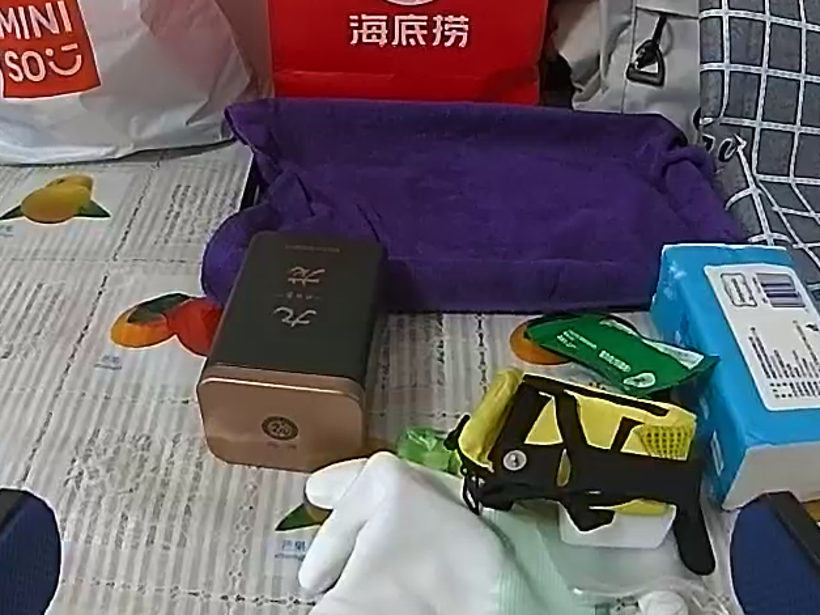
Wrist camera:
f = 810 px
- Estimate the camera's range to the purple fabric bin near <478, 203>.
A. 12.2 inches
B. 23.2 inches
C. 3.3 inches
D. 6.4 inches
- B. 23.2 inches
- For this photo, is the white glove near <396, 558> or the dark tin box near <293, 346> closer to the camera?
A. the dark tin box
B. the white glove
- B. the white glove
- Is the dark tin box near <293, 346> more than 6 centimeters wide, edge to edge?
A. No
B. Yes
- B. Yes
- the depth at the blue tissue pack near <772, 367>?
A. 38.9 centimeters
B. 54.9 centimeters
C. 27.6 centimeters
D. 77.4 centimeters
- A. 38.9 centimeters
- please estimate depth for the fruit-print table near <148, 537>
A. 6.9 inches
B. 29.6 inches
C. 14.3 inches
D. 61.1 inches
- C. 14.3 inches
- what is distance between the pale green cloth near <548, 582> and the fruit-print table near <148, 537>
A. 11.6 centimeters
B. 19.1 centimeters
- B. 19.1 centimeters
